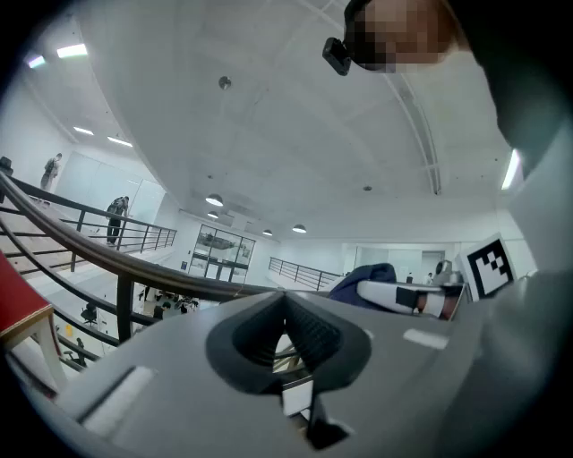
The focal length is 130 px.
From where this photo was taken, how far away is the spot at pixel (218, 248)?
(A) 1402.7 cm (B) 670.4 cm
B
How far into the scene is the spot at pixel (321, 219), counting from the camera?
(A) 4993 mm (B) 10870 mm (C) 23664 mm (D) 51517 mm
A
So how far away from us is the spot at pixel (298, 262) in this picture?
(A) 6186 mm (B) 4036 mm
A
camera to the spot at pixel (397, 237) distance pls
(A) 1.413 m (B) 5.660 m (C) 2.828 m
C
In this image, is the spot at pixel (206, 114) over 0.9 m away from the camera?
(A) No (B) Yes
B
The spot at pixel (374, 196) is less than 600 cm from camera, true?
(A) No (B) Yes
B
